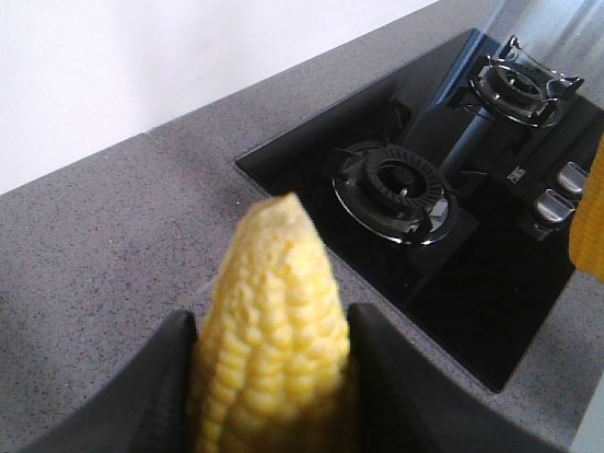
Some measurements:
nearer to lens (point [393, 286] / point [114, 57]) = point [114, 57]
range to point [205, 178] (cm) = 65
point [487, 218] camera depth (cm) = 76
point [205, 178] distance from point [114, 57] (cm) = 18
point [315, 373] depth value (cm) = 10
